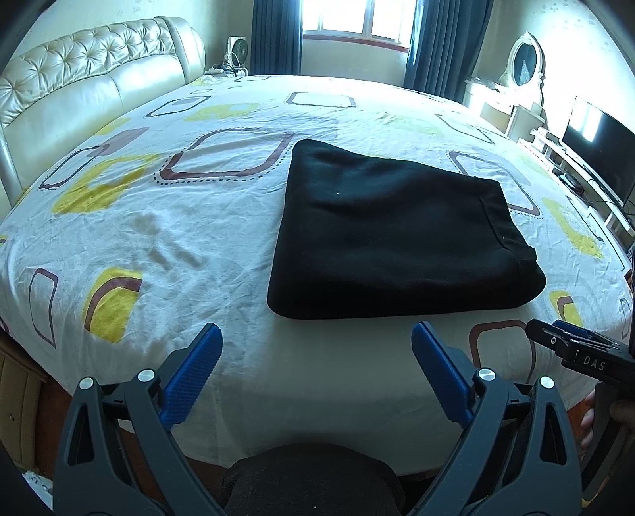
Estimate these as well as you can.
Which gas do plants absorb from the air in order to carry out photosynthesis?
Carbon dioxide.

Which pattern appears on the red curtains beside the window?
The curtains beside the window are dark blue rather than red, and they show no evident pattern.

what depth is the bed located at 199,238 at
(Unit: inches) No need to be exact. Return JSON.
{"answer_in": 10}

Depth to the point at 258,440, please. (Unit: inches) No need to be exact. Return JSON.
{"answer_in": 5}

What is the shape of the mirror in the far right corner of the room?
It is oval.

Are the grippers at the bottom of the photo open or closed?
They are open.

